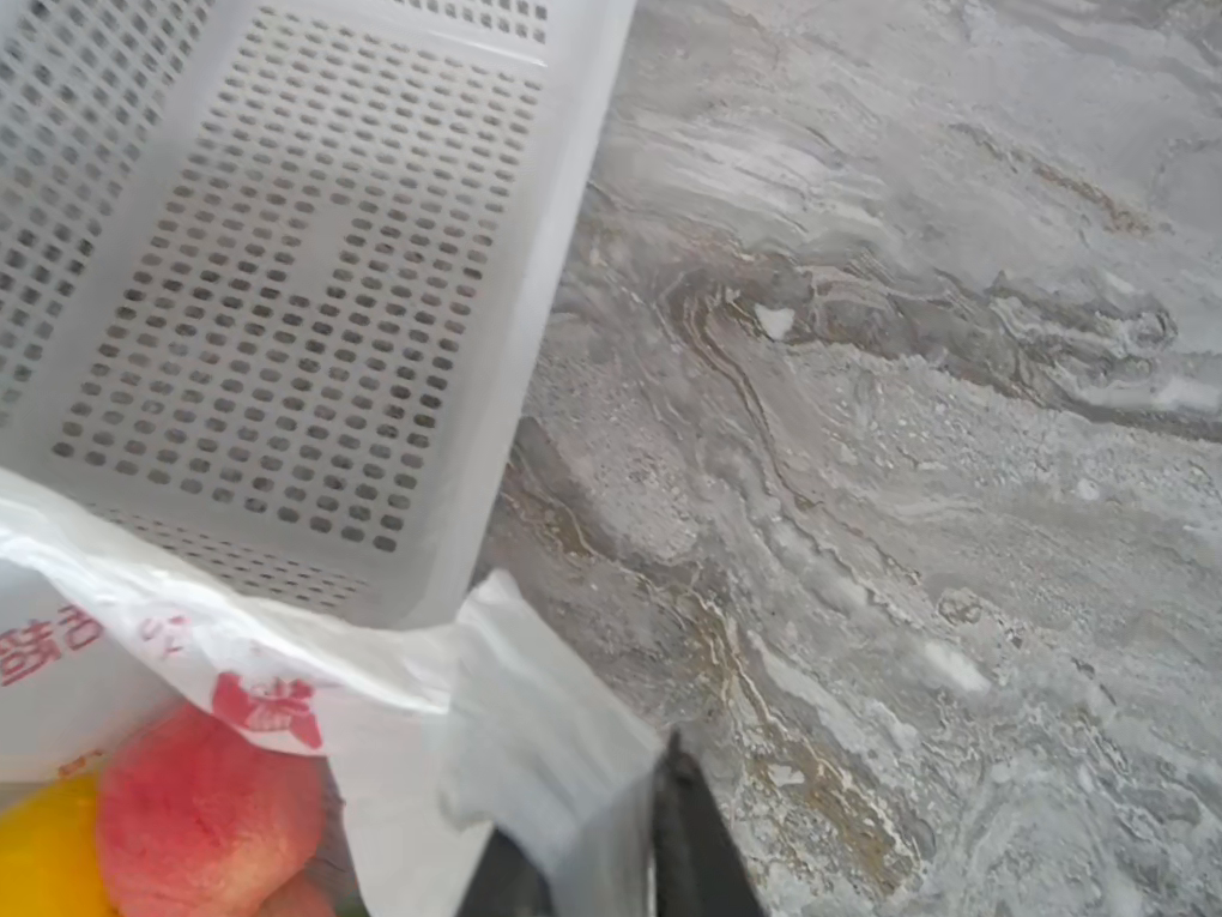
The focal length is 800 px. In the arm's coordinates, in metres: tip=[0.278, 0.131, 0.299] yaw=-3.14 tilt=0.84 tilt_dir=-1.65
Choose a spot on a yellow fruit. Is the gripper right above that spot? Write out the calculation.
Yellow fruit: pixel (22, 909)
Where the gripper would land: (621, 804)
Gap right in the picture: about -0.158 m
Gap up in the picture: about -0.046 m
Picture right, in the arm's axes = (cos(yaw), sin(yaw)) = (cos(-3.14), sin(-3.14)) = (-1.000, -0.002)
Picture up, in the arm's axes = (-sin(yaw), cos(yaw)) = (0.002, -1.000)
Move = gap right * picture right + gap up * picture up = -0.158 * (-1.000, -0.002) + (-0.046) * (0.002, -1.000) = (0.158, 0.046) m
New position = tip + move = (0.278, 0.131) + (0.158, 0.046) = (0.436, 0.177) m
Distance to move = sqrt(0.158^2 + 0.046^2) = 0.165 m
Lined up (within 0.02 m)? 0.165 >= 0.02, so no
